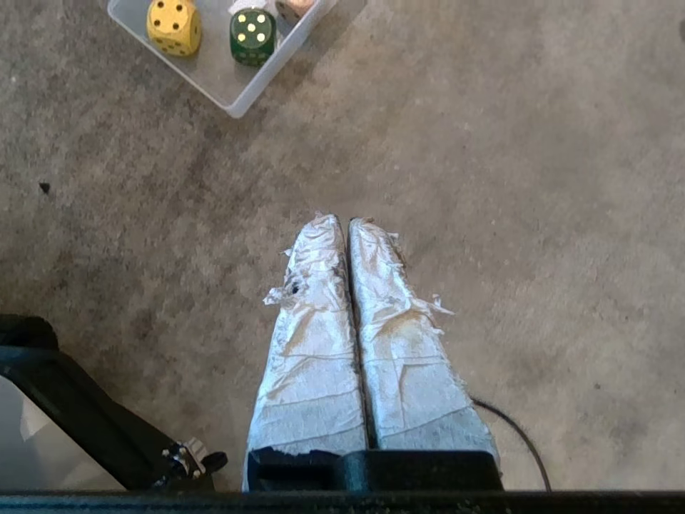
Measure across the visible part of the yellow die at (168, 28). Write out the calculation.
True size ≈ 6.2 cm
Edge pixels: (147, 28), (201, 28)
Apparent size = 201 - 147 = 54 px
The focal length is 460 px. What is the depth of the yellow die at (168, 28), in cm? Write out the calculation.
Depth = focal length * true size / apparent size = 460 * 6.2 / 54 = 52.8 cm
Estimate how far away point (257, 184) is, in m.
0.58
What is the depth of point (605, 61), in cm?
58.8
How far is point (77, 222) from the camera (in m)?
0.58
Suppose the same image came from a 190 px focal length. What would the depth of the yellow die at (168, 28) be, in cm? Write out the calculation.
Depth = focal length * true size / apparent size = 190 * 6.2 / 54 = 21.8 cm
